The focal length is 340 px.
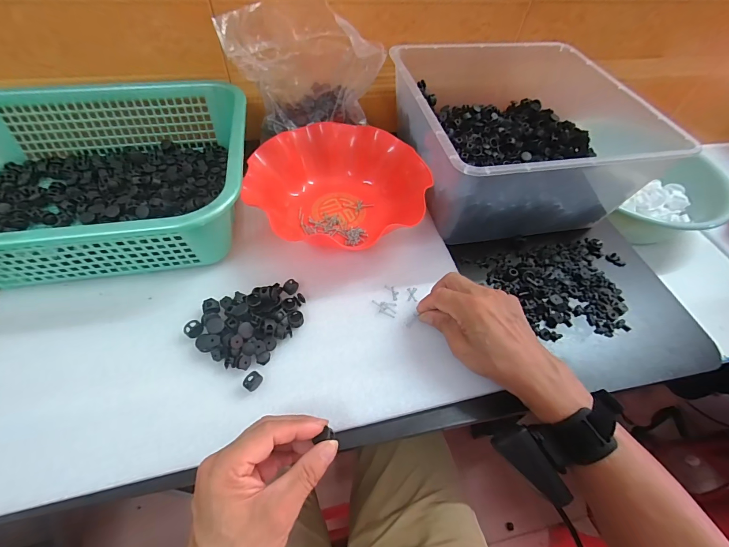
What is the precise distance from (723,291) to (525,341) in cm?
53.7

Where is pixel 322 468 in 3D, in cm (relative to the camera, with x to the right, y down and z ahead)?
(-3.1, 14.5, 25.1)

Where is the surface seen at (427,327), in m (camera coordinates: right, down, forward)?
(0.070, 0.059, 0.371)

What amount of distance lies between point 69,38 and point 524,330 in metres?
0.656

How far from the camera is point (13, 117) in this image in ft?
1.544

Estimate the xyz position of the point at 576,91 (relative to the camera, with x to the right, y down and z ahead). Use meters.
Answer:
(0.327, -0.281, 0.521)

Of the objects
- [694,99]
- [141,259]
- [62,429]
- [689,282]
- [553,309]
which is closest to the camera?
[62,429]

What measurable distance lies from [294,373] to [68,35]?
0.523 meters

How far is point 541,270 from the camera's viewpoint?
0.438 meters

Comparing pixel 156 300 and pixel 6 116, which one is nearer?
pixel 156 300

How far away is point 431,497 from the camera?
16.93 inches

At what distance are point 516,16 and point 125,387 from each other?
70.6 cm

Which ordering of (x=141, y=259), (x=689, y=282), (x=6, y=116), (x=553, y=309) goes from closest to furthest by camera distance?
1. (x=141, y=259)
2. (x=553, y=309)
3. (x=6, y=116)
4. (x=689, y=282)

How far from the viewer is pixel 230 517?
0.702 ft

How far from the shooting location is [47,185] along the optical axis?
458 mm

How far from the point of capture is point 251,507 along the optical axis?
22.2cm

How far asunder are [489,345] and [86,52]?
62.5 centimetres

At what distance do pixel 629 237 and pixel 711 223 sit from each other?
112 millimetres

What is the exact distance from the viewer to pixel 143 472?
0.933 feet

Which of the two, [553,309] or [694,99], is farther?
[694,99]

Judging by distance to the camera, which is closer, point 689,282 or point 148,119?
point 148,119

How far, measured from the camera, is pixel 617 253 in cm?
46.3

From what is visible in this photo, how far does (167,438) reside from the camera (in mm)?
298
